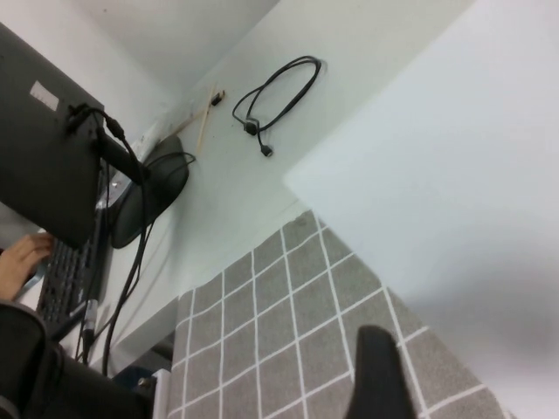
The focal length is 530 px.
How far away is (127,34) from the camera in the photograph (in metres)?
1.142

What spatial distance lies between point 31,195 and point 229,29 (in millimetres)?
664

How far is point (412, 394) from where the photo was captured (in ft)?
0.991

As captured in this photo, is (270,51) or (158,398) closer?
(158,398)

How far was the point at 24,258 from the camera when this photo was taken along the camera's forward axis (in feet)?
3.828

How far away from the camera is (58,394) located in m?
0.397

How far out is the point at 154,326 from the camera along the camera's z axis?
0.622 m

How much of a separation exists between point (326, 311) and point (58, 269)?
72.0 cm

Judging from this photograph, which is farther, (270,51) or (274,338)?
(270,51)

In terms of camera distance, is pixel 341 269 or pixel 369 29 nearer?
pixel 341 269

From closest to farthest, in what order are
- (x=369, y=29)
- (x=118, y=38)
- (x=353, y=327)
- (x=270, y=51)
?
(x=353, y=327) → (x=369, y=29) → (x=270, y=51) → (x=118, y=38)

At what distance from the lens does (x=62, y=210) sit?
0.650m

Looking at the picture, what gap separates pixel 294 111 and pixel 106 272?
38.8 cm

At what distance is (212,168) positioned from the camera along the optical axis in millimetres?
752

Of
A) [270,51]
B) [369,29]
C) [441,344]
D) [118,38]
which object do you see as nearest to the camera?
[441,344]

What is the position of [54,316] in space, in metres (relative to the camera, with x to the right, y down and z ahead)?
(-0.345, 0.148, 0.827)

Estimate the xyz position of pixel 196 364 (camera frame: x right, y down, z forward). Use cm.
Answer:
(-7.4, 13.0, 48.1)

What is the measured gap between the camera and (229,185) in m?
0.674

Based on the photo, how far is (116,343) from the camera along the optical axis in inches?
25.27

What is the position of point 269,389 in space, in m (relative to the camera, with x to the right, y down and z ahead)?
(-0.006, 0.124, 0.392)

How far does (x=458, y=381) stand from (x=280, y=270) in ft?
0.700

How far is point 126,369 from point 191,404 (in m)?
0.247

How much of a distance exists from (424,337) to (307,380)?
3.75 inches
